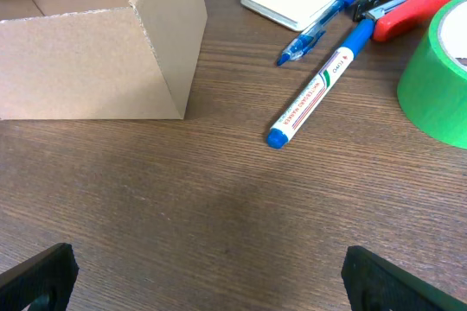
| tool tip to the box at pixel (x=48, y=59) along axis | 13 cm. |
| the box at pixel (x=48, y=59) side relative to gripper (left/right) | Left. |
| sideways and up-down end effector shift to the marker at pixel (x=284, y=129) | 5 cm to the right and 1 cm up. |
| the tape roll distance along gripper axis | 9 cm. |
| the tape roll vertical misalignment, end effector frame | 4 cm up. |
| forward reach from the fingertips to the marker at pixel (x=284, y=129) | 11 cm. |
| vertical aim offset for the box at pixel (x=48, y=59), gripper frame | 5 cm up. |
